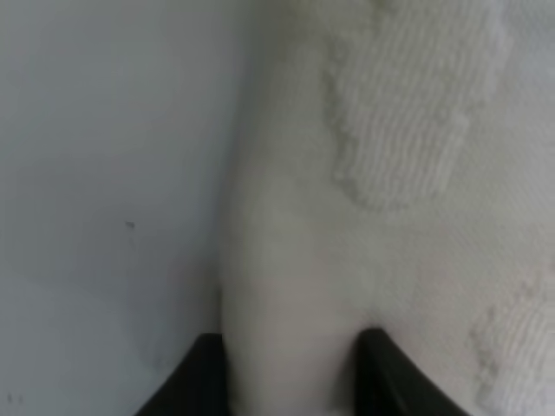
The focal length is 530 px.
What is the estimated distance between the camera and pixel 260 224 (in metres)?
0.103

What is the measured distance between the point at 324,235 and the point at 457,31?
44 mm

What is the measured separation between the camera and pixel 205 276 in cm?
11.9

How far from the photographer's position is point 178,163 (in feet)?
0.366

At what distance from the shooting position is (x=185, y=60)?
0.342 ft

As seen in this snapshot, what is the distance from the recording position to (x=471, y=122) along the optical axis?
0.098m

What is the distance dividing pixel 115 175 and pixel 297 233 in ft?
0.136

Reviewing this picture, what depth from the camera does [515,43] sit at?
0.095m

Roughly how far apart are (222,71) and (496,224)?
62 mm

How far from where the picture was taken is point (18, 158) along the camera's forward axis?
0.370 feet

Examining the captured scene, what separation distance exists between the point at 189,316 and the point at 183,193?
3.0 cm

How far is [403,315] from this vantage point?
109 mm

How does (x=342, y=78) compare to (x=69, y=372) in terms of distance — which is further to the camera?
(x=69, y=372)

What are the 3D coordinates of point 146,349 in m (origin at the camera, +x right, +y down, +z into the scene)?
(-0.032, 0.034, 0.128)

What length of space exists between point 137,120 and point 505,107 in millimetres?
72

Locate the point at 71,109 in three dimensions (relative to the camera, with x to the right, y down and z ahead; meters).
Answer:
(-0.042, -0.020, 0.109)

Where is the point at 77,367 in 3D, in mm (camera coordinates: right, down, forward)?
(-49, 39, 131)

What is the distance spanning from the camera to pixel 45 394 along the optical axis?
13.4 centimetres

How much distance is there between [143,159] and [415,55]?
0.190 feet
